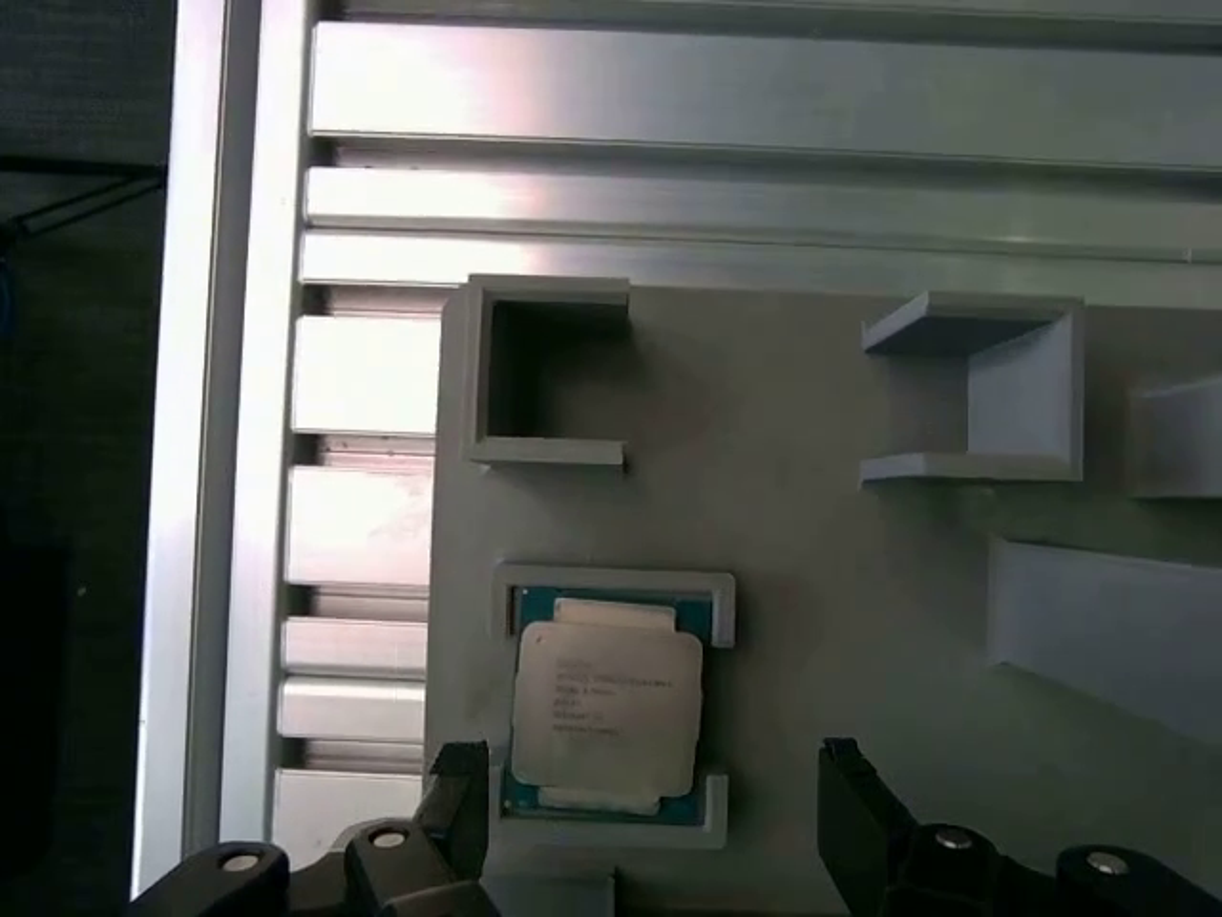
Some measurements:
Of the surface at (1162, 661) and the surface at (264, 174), the surface at (264, 174) is lower.
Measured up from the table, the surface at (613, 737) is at 0.023 meters.
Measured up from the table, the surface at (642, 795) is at 0.020 meters.
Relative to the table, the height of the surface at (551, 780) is 0.021 meters.
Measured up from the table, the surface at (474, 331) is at 0.046 meters.
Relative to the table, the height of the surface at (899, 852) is 0.087 meters.
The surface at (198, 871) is 0.103 meters above the table.
